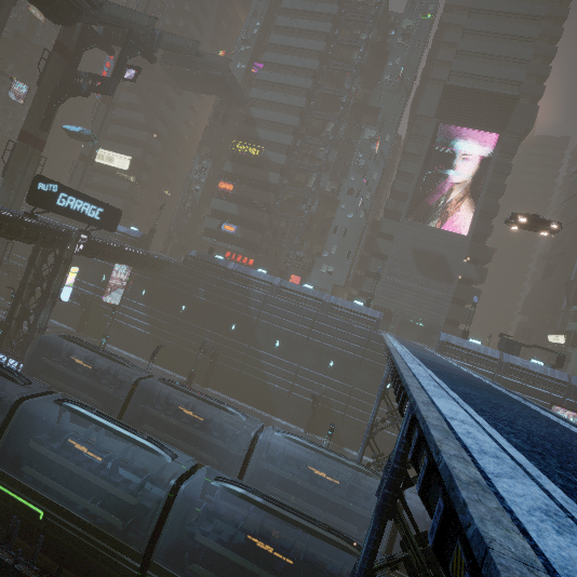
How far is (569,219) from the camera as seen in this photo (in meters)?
60.8

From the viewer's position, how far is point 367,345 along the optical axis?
3531cm

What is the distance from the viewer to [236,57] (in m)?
55.1

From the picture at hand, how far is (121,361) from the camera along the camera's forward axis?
2330 cm

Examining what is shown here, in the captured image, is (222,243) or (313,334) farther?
(222,243)

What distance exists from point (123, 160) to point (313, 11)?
38.1m

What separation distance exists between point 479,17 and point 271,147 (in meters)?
32.1

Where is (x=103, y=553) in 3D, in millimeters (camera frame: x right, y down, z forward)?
(-6985, 10024, 13697)

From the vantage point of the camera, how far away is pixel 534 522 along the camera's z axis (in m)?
2.23

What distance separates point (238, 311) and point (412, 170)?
107 feet

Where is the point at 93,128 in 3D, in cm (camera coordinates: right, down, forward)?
(-2790, -2309, 5019)

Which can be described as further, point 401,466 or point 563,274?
point 563,274

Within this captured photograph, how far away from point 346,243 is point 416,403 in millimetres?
46028

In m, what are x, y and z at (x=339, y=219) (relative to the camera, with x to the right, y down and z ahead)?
(7.57, -10.07, 49.99)

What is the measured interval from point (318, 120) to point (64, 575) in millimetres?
54866

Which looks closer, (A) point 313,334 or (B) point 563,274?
(A) point 313,334

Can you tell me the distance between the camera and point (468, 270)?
46416 millimetres

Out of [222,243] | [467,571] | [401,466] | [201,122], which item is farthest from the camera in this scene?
[201,122]

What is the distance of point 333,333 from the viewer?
36.2 metres

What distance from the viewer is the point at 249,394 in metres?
38.1

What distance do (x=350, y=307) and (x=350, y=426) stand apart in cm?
1202

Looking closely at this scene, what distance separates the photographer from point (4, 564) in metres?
13.0

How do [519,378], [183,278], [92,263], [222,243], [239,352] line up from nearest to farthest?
[519,378] < [239,352] < [183,278] < [92,263] < [222,243]
